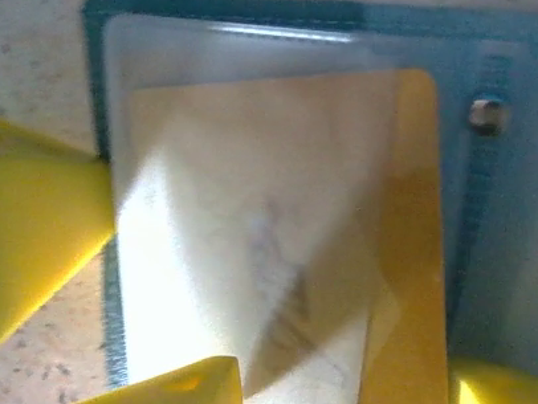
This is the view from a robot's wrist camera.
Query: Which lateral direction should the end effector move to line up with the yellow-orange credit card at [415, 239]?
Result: right
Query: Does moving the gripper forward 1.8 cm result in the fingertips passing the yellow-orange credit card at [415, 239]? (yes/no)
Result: yes
